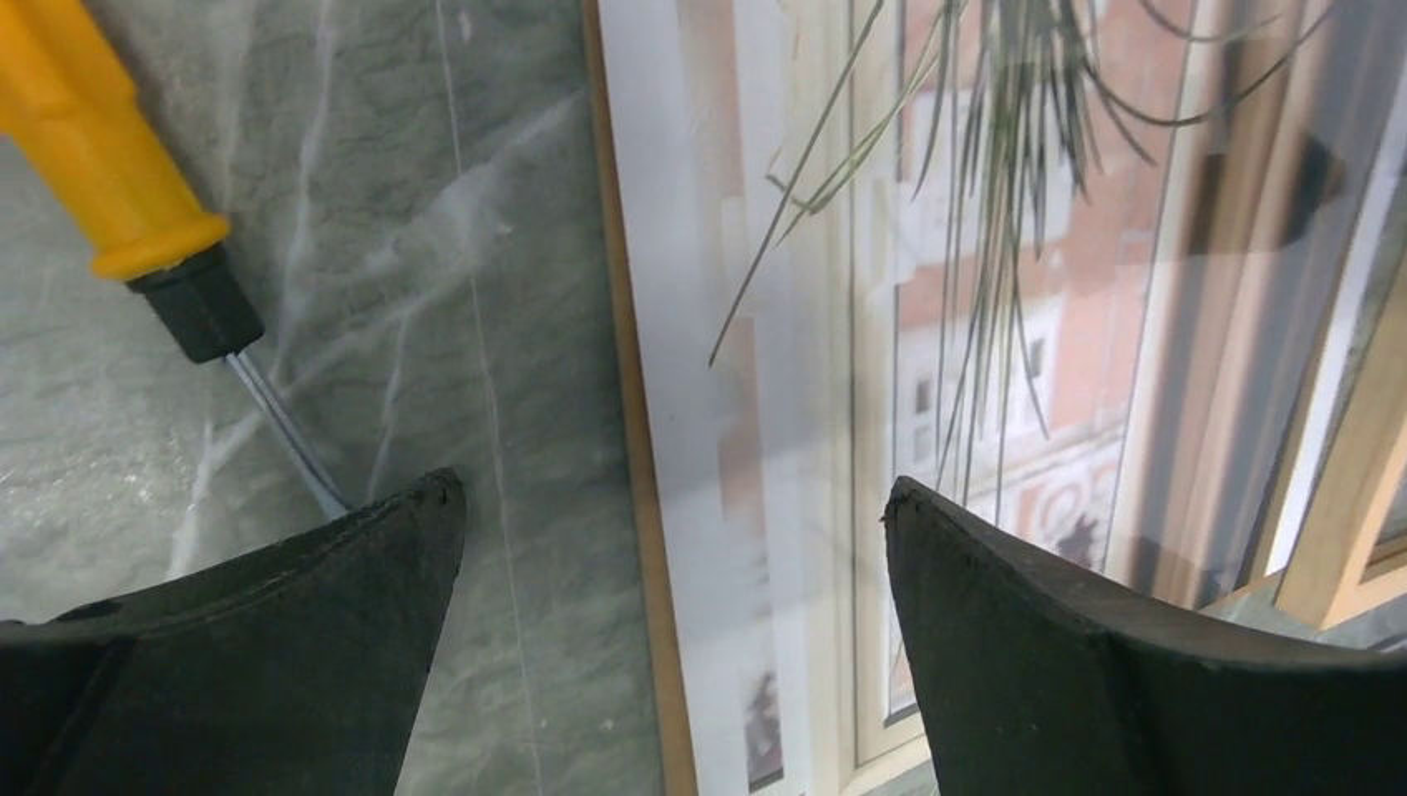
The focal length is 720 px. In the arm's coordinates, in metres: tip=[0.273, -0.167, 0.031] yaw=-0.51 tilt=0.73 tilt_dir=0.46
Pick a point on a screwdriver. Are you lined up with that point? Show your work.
Screwdriver: pixel (80, 131)
Spot straight below the gripper: (636, 454)
Offset right in the picture ≈ -0.087 m
Offset up in the picture ≈ 0.067 m
Picture right, in the arm's axes = (cos(yaw), sin(yaw)) = (cos(-0.51), sin(-0.51)) = (0.873, -0.488)
Picture up, in the arm's axes = (-sin(yaw), cos(yaw)) = (0.488, 0.873)
Move = offset right * picture right + offset up * picture up = -0.087 * (0.873, -0.488) + 0.067 * (0.488, 0.873) = (-0.043, 0.101) m
Goal = tip + move = (0.273, -0.167) + (-0.043, 0.101) = (0.230, -0.066) m
Distance to move = sqrt((-0.043)^2 + 0.101^2) = 0.110 m
Lined up (within 0.02 m)? 0.110 >= 0.02, so no
